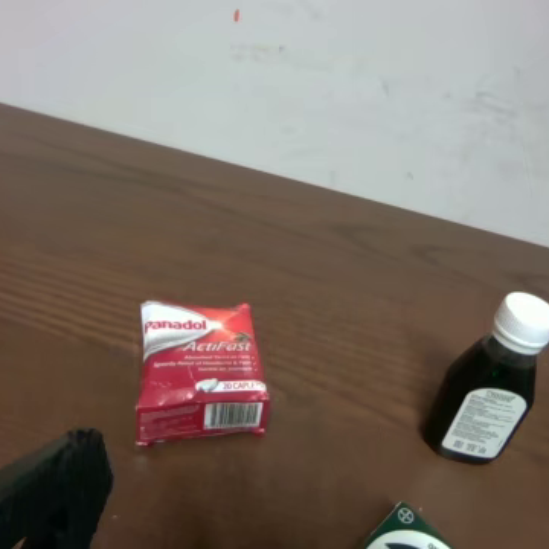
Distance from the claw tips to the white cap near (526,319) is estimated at 19 centimetres.
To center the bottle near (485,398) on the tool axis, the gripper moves 9 centimetres right and 11 centimetres down.
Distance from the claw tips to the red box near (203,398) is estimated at 19 centimetres.
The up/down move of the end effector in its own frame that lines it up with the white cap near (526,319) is 6 centimetres down.
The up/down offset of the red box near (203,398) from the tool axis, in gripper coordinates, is 10 centimetres down.
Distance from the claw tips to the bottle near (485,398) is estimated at 20 centimetres.
